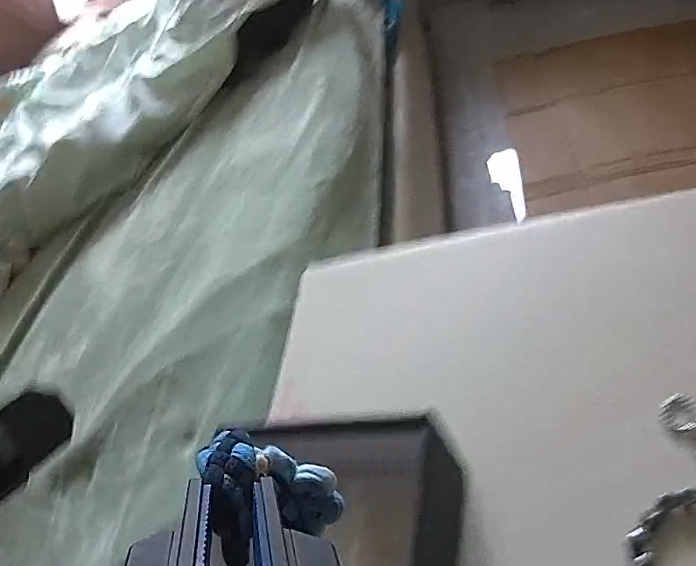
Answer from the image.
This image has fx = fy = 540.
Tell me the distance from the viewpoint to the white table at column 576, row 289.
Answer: Somewhere near 26.9 cm.
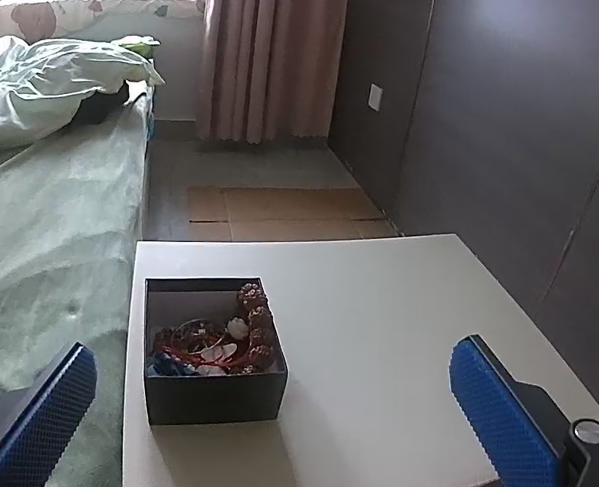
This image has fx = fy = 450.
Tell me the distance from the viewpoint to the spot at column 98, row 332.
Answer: Somewhere near 39.1 cm.
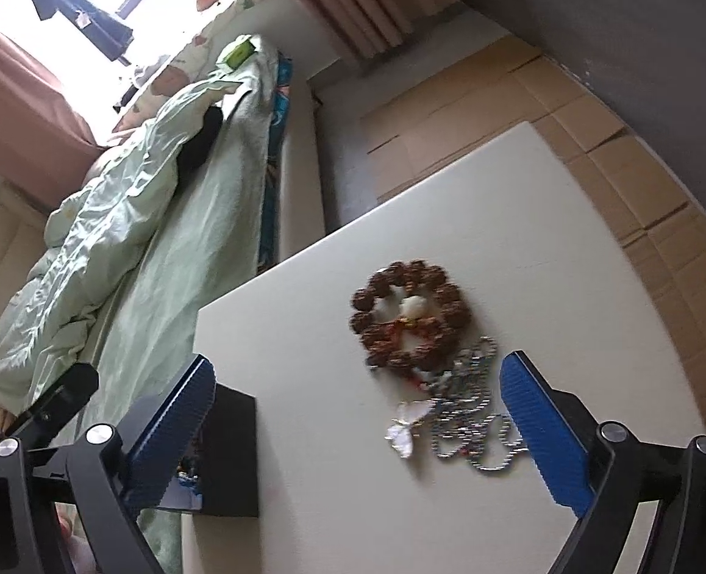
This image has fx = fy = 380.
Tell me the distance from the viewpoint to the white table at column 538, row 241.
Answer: Somewhere near 23.8 cm.
